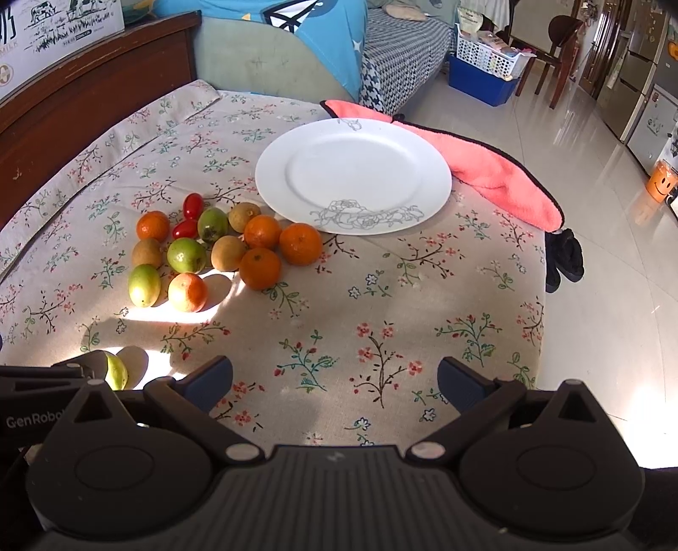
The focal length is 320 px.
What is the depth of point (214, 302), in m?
0.226
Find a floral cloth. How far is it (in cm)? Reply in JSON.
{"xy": [335, 354], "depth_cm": 21.1}
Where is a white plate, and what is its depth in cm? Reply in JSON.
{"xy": [349, 176], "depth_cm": 31.5}
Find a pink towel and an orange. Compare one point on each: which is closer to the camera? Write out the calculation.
Pink towel: pixel (498, 176), depth ≈ 30.9 cm
Orange: pixel (259, 265), depth ≈ 22.1 cm
Depths: 22.1 < 30.9
Closer to the camera: orange
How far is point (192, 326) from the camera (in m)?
0.213
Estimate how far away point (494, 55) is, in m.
1.134
